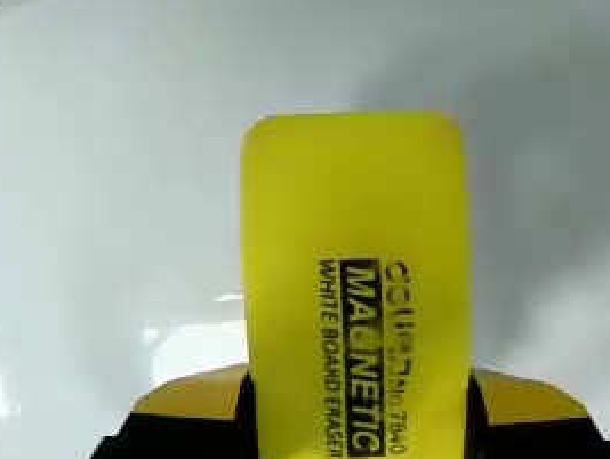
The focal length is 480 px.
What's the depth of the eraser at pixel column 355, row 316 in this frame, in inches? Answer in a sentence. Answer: The eraser at pixel column 355, row 316 has a depth from the camera of 3.7 in.
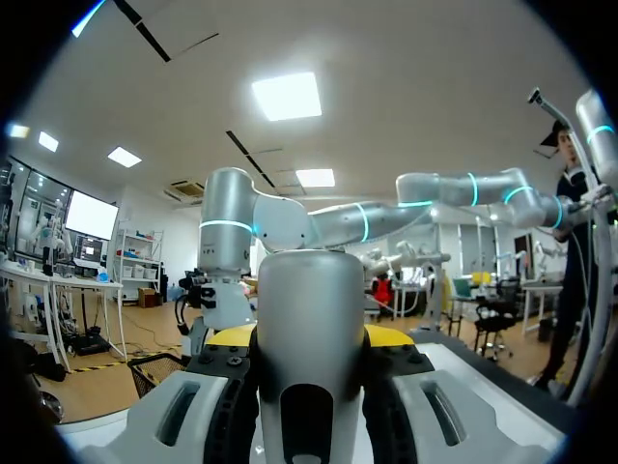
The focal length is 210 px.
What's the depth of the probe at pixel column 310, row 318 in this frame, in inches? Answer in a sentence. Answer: The probe at pixel column 310, row 318 has a depth from the camera of 3.0 in.
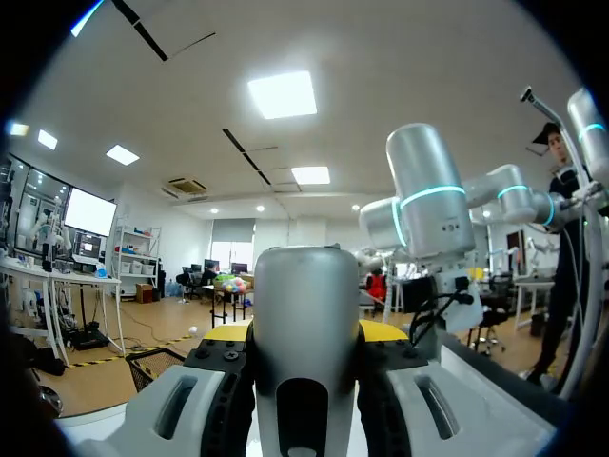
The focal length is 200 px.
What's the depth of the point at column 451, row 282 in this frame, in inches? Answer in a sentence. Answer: The point at column 451, row 282 has a depth from the camera of 7.1 in.
